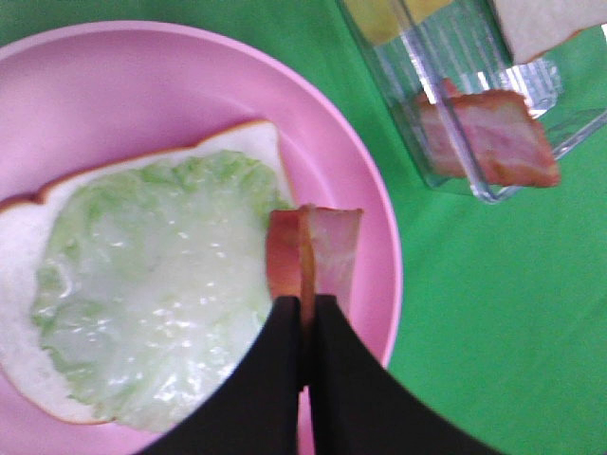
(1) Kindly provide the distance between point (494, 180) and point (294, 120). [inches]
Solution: Around 3.8 inches.
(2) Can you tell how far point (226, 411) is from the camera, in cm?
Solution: Somewhere near 7.0 centimetres.
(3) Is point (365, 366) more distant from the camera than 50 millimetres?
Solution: yes
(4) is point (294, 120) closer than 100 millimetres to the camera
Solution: no
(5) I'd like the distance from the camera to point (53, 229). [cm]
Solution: Its depth is about 17.5 centimetres.
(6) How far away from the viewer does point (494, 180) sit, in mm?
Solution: It's 219 millimetres away.
